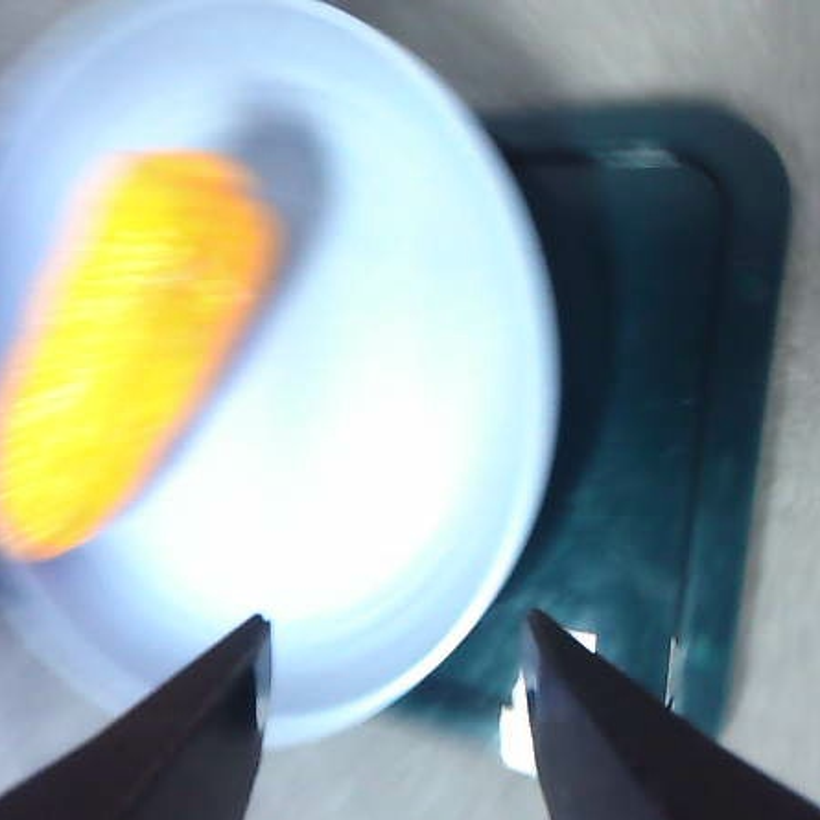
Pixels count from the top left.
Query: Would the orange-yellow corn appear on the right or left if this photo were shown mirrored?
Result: Right.
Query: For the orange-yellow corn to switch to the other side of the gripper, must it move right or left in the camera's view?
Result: Right.
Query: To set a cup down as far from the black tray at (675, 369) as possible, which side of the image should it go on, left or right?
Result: Left.
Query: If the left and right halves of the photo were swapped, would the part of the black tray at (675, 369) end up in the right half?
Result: No.
